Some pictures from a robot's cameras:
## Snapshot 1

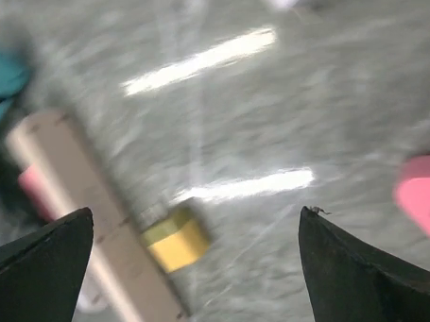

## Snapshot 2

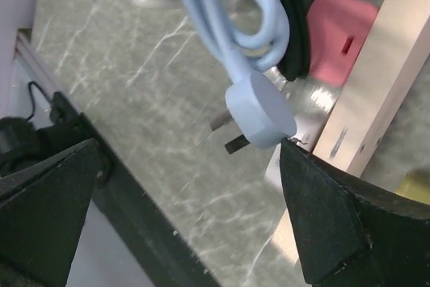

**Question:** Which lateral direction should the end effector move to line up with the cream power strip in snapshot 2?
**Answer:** right

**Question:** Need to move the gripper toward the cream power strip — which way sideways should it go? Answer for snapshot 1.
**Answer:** left

